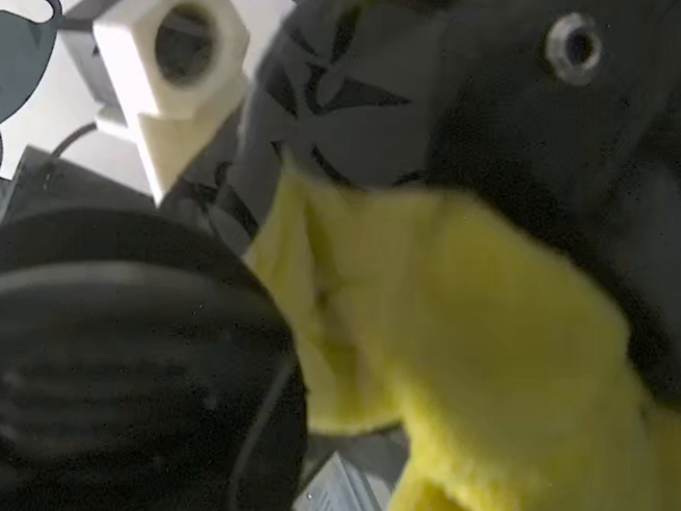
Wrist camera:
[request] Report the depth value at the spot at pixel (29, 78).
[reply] roughly 64.8 cm
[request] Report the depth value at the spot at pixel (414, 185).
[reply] roughly 12.3 cm
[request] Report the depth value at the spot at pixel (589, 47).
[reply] roughly 12.0 cm
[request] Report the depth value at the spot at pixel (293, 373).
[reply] roughly 9.0 cm
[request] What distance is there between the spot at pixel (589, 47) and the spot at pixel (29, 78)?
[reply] roughly 64.7 cm
